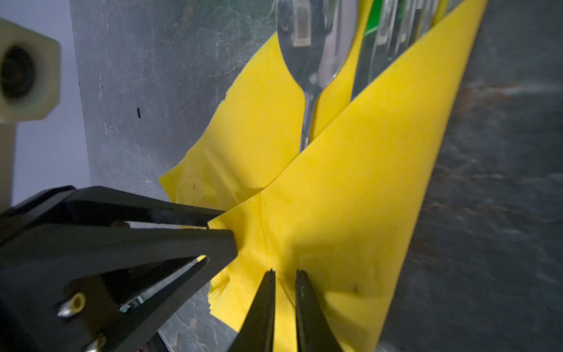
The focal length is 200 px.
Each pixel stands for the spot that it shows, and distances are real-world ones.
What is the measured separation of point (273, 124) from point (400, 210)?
68 mm

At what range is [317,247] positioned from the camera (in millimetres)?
87

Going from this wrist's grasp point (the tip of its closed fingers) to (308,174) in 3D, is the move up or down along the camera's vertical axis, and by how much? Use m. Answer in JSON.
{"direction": "up", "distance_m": 0.048}

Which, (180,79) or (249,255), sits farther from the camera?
(180,79)

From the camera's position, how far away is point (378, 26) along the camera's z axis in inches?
2.77

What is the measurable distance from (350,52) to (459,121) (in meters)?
0.044

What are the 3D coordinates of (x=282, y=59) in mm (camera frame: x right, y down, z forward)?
(-1, -49, 95)

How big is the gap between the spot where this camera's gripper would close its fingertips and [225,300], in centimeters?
5.7

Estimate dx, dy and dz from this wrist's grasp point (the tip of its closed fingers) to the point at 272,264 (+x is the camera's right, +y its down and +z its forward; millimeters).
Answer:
(-5, -3, 11)

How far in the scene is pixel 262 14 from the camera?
0.104 metres

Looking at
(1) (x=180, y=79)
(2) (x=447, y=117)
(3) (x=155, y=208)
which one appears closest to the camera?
(2) (x=447, y=117)

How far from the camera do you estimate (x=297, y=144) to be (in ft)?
0.313

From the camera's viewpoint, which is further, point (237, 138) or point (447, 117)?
point (237, 138)

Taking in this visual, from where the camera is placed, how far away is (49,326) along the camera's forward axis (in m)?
0.070

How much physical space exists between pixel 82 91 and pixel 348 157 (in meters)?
0.526

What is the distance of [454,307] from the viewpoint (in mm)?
69

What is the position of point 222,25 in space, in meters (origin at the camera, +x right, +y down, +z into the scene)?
(-0.039, -0.084, 0.122)

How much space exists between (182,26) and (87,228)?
14.1 centimetres

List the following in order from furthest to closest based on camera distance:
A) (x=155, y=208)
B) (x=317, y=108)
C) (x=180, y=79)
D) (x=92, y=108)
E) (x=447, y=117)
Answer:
(x=92, y=108) > (x=180, y=79) > (x=155, y=208) > (x=317, y=108) > (x=447, y=117)

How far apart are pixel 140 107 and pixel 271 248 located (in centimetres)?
21.3

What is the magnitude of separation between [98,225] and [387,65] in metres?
0.151

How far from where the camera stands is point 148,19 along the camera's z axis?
0.591ft

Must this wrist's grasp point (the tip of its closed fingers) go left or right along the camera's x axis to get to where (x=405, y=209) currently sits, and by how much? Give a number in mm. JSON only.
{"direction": "right", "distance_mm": 42}

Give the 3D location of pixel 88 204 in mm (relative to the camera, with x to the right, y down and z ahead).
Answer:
(-99, 16, 100)

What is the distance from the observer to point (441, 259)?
0.070m

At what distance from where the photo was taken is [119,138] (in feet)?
0.891

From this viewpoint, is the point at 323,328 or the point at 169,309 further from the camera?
the point at 169,309
